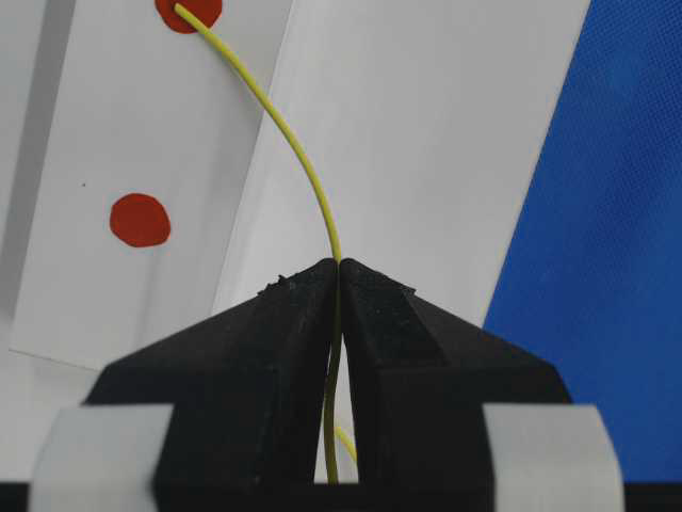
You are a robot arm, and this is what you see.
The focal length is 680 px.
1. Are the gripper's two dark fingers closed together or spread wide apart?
Closed together
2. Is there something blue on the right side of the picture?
Yes, there is.
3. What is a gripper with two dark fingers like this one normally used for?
It is used for grasping and holding objects so they can be moved.
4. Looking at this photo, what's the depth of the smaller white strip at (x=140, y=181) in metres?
0.190 m
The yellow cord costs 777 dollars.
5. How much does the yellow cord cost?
777 dollars
